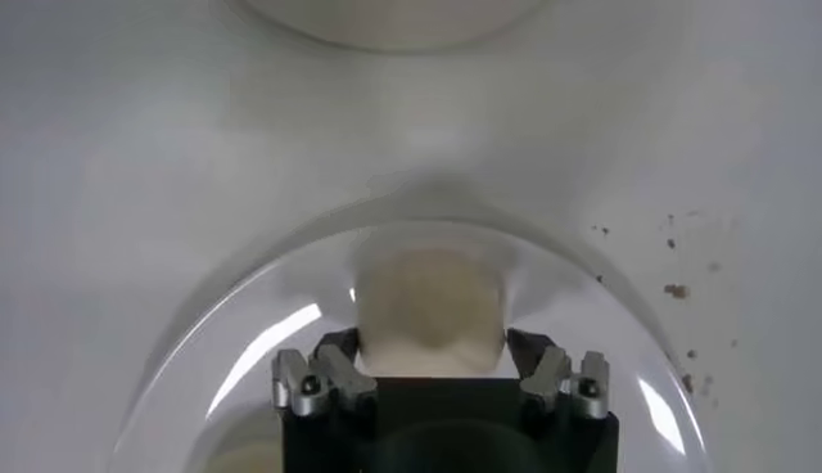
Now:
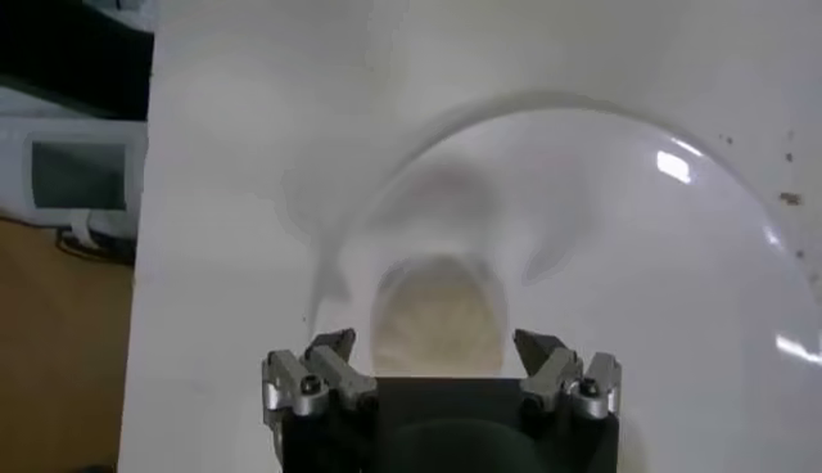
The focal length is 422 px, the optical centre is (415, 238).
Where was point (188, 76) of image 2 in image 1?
out of view
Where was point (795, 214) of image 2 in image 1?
[681, 308]
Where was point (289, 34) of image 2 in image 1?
[91, 146]
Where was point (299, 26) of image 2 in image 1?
[103, 136]
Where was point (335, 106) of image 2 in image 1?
[147, 227]
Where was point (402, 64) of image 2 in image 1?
[224, 173]
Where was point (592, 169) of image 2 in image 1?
hidden
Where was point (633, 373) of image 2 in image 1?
out of view
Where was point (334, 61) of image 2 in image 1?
[144, 174]
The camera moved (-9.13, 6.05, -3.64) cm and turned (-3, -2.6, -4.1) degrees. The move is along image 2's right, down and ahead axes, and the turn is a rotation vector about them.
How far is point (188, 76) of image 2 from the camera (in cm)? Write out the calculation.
Same point in image 1: out of view, so can't triangulate
Depth by eye ≈ 29.0 cm
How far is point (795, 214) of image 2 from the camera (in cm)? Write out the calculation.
Same point in image 1: (681, 308)
Lens distortion: small
Corrected for the turn = (681, 308) rotated by (3, 2.6, 4.1) degrees = (701, 307)
Parallax in x = 701 − 795 = -94 px
Pixels from centre = 701 − 415 = 286 px
Depth = (focal length × move right − pixels from centre × move ahead) / parallax = (422 × (-9.13) − 286 × (-3.64)) / (-94) = (-3852.86 − (-1041.04)) / (-94) = -2811.82 / (-94) = 29.9 cm
